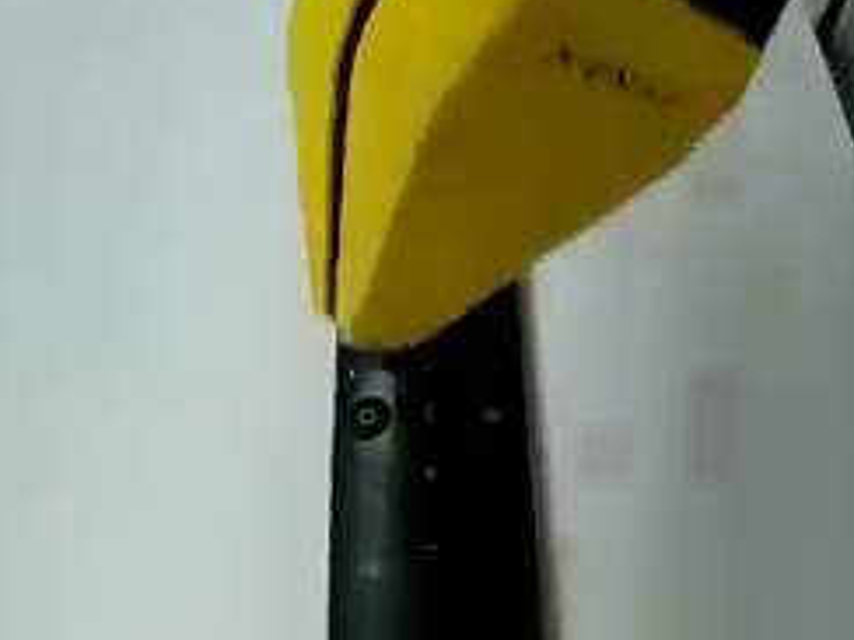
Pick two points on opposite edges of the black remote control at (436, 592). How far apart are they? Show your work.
Physical size ≈ 3.6 cm
Endpoints: (329, 602), (542, 584)
Size in the image = √((542 - 329)² + (602 - 584)²) = 214 px
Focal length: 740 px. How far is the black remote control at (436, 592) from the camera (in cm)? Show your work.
Distance = focal length · physical size / size in the image = 740 · 3.6 / 214 = 12.4 cm
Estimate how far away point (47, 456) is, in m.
0.153
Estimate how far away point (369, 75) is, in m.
0.065
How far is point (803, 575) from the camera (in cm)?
13.5
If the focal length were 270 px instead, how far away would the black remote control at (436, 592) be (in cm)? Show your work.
Distance = focal length · physical size / size in the image = 270 · 3.6 / 214 = 4.5 cm
